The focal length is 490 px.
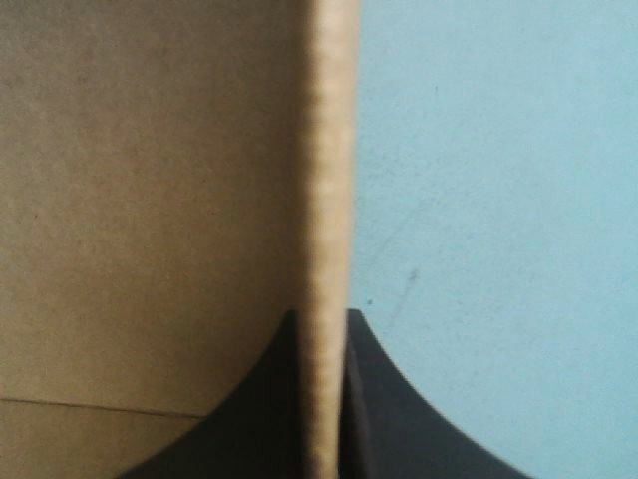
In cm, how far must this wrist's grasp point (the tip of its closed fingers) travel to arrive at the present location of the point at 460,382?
27.0

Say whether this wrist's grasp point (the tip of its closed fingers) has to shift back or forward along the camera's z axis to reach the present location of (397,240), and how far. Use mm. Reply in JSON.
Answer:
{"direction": "forward", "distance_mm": 244}

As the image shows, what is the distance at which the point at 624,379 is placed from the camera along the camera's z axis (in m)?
0.369

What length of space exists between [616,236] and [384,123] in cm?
19.9

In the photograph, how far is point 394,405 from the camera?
79mm

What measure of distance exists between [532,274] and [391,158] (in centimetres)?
13.8

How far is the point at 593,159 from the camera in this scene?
390 mm

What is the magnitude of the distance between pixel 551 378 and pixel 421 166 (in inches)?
7.18

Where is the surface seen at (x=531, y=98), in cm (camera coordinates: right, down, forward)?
(16.8, -9.3, 39.0)

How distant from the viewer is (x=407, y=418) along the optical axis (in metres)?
0.075

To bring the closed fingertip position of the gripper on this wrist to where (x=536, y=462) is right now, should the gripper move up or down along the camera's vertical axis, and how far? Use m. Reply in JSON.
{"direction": "down", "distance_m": 0.143}

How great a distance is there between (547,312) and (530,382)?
0.052 metres

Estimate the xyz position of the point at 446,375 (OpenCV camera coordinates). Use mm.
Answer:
(92, 115, 356)

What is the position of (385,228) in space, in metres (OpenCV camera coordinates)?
(0.050, 0.009, 0.366)

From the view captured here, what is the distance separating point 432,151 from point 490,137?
4.8cm

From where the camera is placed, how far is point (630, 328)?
1.230 feet

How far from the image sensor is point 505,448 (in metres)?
0.353

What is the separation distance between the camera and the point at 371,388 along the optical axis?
8.4 centimetres

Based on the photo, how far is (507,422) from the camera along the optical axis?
35.6cm

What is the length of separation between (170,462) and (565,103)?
0.412 meters

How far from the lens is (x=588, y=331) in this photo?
14.61 inches

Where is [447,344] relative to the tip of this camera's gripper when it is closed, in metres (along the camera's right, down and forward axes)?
(0.093, 0.061, 0.237)
